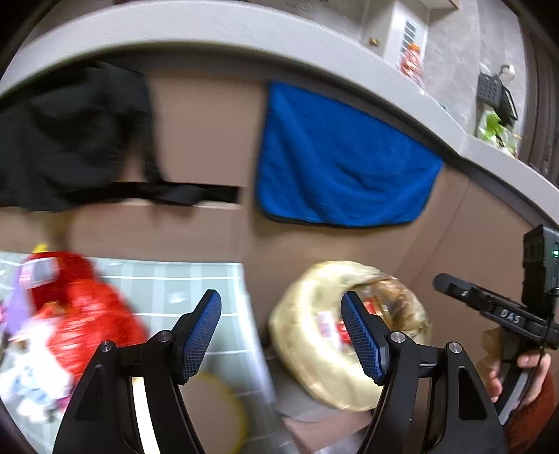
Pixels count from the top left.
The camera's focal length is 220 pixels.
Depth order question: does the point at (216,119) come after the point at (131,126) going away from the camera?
yep
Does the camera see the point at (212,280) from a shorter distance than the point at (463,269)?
yep
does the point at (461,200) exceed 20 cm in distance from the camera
yep
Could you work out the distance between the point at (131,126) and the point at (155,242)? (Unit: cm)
15.8 cm
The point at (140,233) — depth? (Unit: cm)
24.3 cm
